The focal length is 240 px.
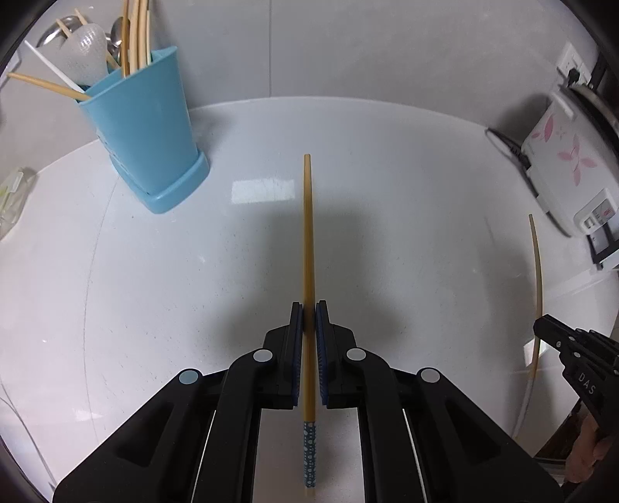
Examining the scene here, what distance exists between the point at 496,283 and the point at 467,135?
26.8cm

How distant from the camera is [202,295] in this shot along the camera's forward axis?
0.169 meters

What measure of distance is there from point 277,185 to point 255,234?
55 millimetres

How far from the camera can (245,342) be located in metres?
0.159

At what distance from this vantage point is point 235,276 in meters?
0.178

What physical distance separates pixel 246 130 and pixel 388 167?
0.170 metres

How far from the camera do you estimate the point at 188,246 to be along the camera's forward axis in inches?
7.28

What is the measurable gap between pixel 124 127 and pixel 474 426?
0.227 metres

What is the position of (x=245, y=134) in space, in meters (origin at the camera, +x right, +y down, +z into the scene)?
(-0.071, -0.139, 0.246)

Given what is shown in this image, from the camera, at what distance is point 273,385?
0.213 ft

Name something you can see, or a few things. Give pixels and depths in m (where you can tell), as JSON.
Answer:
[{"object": "light blue plastic utensil holder", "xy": [143, 136], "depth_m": 0.126}, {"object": "white speckled round tabletop", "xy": [194, 290], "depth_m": 0.170}, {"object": "crumpled clear plastic wrapper", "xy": [14, 197]}]

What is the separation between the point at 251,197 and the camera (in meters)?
0.209

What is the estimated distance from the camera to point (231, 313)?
0.166 m

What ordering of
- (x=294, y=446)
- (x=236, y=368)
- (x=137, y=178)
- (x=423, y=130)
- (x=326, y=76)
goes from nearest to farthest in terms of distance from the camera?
1. (x=236, y=368)
2. (x=294, y=446)
3. (x=137, y=178)
4. (x=326, y=76)
5. (x=423, y=130)

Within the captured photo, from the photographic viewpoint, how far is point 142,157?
5.54 inches

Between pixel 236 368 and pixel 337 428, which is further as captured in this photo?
pixel 337 428

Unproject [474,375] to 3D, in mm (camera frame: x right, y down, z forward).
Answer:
(151, 109, 154)

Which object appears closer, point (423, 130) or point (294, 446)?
point (294, 446)
